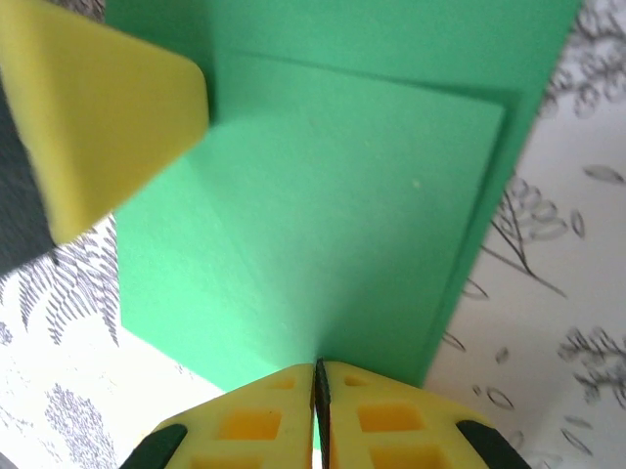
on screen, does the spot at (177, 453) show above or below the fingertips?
Below.

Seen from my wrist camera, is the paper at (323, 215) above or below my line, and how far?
4.2 cm up.

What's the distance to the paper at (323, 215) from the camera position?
7.8 cm.

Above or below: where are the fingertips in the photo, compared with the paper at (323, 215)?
Below.

